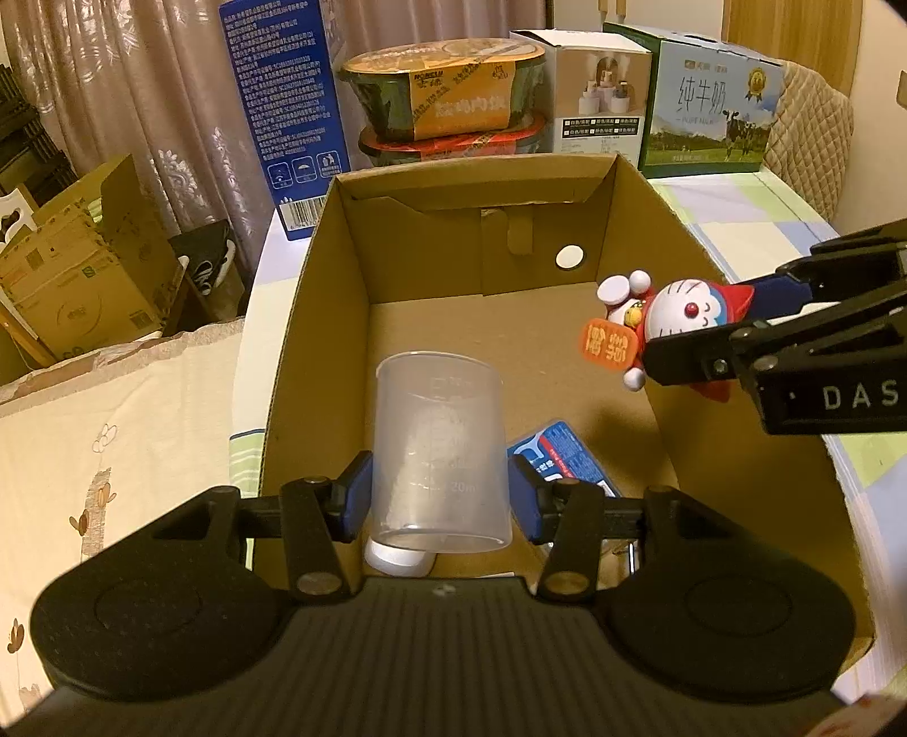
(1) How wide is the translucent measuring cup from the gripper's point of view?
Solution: approximately 4.6 centimetres
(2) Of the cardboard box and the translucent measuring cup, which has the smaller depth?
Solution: the translucent measuring cup
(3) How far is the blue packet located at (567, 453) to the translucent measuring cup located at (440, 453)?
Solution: approximately 12.3 centimetres
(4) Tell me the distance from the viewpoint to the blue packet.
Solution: approximately 23.3 centimetres
